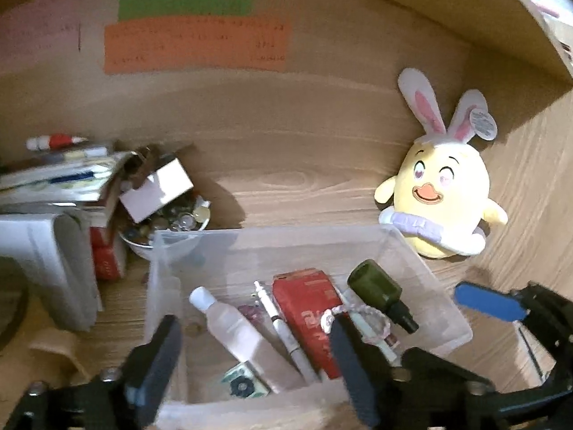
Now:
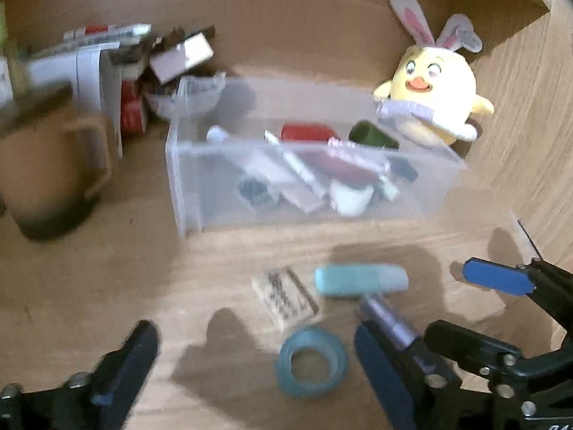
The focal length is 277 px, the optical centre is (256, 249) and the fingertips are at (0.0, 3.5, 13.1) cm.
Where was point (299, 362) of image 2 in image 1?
out of view
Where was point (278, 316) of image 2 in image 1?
out of view
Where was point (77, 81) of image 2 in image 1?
[36, 252]
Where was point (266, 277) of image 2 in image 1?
out of view
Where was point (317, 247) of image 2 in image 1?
out of view
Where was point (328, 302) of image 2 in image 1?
out of view
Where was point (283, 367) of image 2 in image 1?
out of view
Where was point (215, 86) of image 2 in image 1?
[196, 234]
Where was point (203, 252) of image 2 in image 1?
out of view
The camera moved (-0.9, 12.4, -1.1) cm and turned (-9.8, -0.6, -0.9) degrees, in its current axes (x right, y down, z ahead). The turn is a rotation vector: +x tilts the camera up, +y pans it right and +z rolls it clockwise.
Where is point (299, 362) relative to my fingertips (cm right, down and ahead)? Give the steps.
Same point in image 1: out of view, so can't triangulate
Depth by eye: about 15.2 cm
Right of the camera: about 2.5 cm
Down from the camera: about 6.6 cm
From the fingertips = (right, down, depth) - fingertips = (2.5, 6.6, 15.2) - (0.0, 3.5, 13.1) = (2.5, 3.1, 2.1) cm
Between the fingers? no
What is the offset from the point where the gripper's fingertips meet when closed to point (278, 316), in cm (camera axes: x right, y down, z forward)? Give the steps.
Same point in image 1: out of view, so can't triangulate
Depth by eye: about 16.1 cm
Right of the camera = (x - centre x) * depth / focal length = (278 - 256) * 16.1 / 277 = 1.3 cm
Down from the camera = (y - centre y) * depth / focal length = (316 - 249) * 16.1 / 277 = 3.9 cm
From the fingertips = (right, down, depth) - fingertips = (1.3, 3.9, 16.1) - (0.0, 3.5, 13.1) = (1.3, 0.4, 3.0) cm
Between the fingers? no
